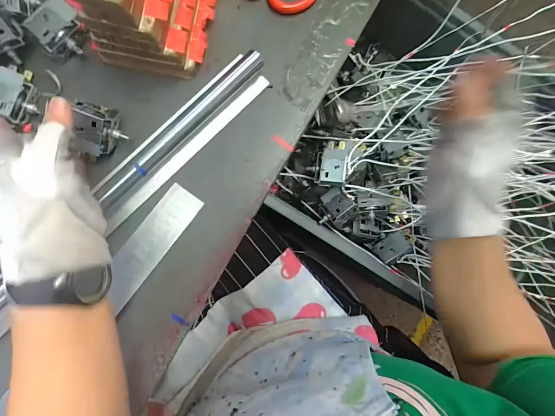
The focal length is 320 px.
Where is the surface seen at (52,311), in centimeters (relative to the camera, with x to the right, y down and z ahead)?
(-14.9, 6.8, 20.9)

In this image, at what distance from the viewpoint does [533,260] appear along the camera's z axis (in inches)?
17.98

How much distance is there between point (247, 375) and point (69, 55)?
38.5 cm

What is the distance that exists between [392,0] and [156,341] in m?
0.652

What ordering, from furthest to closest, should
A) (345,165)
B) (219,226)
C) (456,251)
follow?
(345,165), (219,226), (456,251)

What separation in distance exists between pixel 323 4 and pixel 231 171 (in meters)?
0.214

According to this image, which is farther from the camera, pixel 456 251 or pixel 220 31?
pixel 220 31

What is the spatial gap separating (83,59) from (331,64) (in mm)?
262

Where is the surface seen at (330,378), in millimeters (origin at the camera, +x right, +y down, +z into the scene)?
(44, 141, 260)

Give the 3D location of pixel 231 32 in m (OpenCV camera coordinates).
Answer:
(-0.049, -0.188, 0.337)

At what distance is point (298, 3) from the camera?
1.136 ft

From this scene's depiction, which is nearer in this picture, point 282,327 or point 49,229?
point 49,229

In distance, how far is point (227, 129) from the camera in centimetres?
33.1

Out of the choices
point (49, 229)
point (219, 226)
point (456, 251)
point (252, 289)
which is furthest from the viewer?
point (252, 289)

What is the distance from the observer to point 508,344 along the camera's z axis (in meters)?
0.315

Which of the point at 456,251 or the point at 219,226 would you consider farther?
the point at 219,226

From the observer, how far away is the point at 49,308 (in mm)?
208

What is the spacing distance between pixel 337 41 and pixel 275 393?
1.177ft

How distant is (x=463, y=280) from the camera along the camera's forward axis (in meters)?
0.294

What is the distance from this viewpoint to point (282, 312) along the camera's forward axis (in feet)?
1.442

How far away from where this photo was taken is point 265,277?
438 millimetres

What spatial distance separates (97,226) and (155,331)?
0.136m

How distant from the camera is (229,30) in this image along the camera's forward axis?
33.6 centimetres
